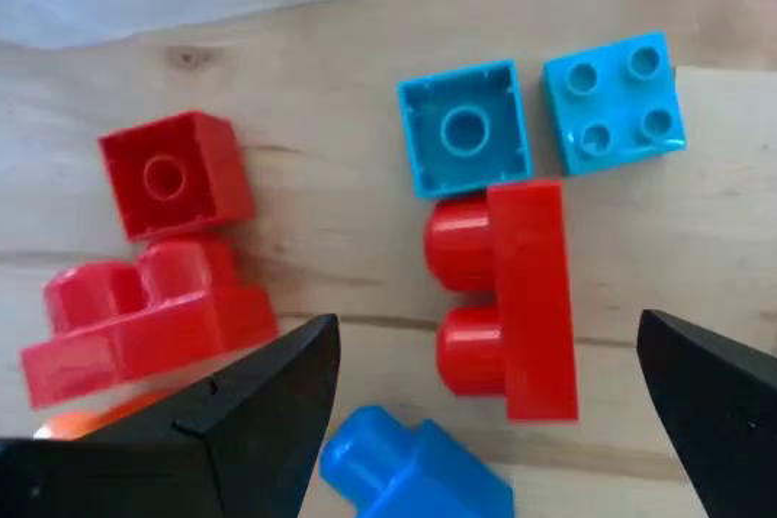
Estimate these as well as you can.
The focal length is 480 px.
In a mirrored, selfie-style preview of this shot, which way from the red studded plastic block located at (156, 314) is the blue block located at (610, 93): right or left? Left.
If you numbered the red studded plastic block located at (156, 314) and the red two-stud block located at (494, 232) from right to left, which would get number 1: the red studded plastic block located at (156, 314) or the red two-stud block located at (494, 232)? The red two-stud block.
Plotting raw top-origin pixel (x, y) centers on a standard y-up chart, which point sits nearer the chart's bottom, the blue block located at (610, 93) or the red studded plastic block located at (156, 314)? The blue block.
The blue block located at (610, 93) should sit in the middle of the final image. Adding canvas is not allowed, only trimming: which side, right or left? Left.
